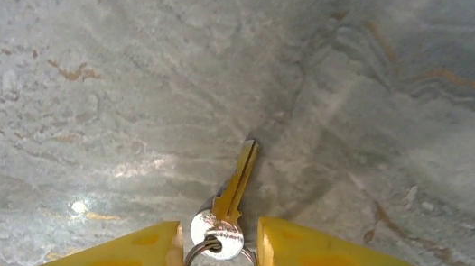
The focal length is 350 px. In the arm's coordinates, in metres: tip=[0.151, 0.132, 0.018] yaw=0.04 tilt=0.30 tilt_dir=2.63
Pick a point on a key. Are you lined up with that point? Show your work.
Key: at (234, 186)
Going straight down, the gripper lands at: (225, 226)
Error right in the image: about 0.002 m
Error up in the image: about 0.012 m
Image right, in the arm's axes = (cos(yaw), sin(yaw)) = (cos(0.04), sin(0.04)) = (0.999, 0.040)
Image up, in the arm's axes = (-sin(yaw), cos(yaw)) = (-0.040, 0.999)
Move = error right * image right + error up * image up = 0.002 * (0.999, 0.040) + 0.012 * (-0.040, 0.999) = (0.002, 0.012) m
Target = tip + move = (0.151, 0.132) + (0.002, 0.012) = (0.153, 0.144) m
Length of the move = sqrt(0.002^2 + 0.012^2) = 0.012 m
Lined up (within 0.02 m)? 0.012 < 0.02, so yes
